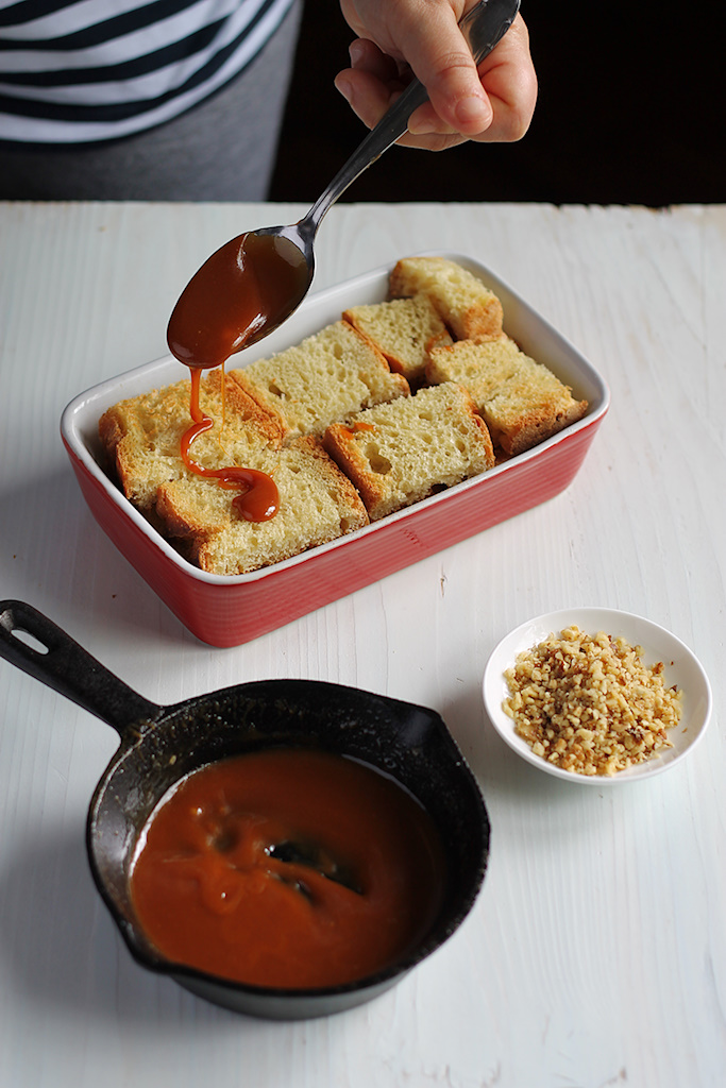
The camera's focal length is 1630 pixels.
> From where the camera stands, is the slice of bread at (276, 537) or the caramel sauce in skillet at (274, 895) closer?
the caramel sauce in skillet
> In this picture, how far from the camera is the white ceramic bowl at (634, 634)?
688 millimeters
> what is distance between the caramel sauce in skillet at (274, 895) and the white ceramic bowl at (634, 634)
202 millimeters
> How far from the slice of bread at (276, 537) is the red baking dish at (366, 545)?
38 millimeters
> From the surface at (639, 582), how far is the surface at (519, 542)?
58 millimeters
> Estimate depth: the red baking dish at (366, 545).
689 millimeters
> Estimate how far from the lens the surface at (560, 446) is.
724 millimeters
